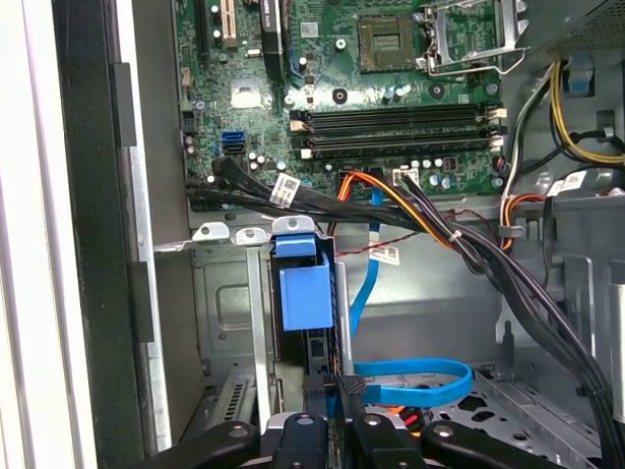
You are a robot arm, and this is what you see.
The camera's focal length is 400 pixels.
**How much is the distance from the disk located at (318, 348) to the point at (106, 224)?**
About 0.100 m.

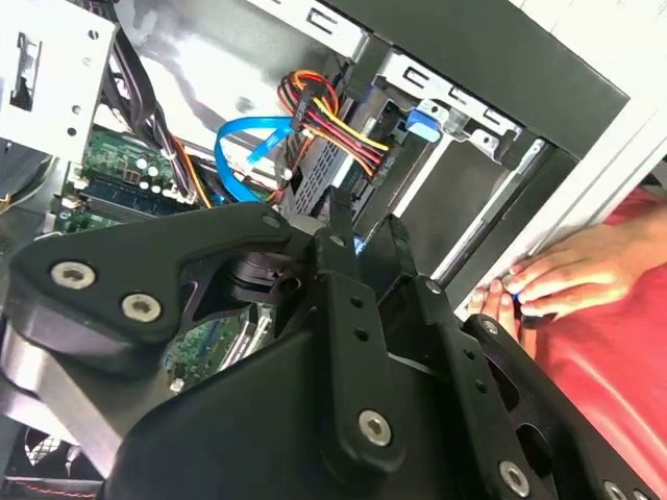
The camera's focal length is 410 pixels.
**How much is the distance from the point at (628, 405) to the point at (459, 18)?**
About 0.642 m.

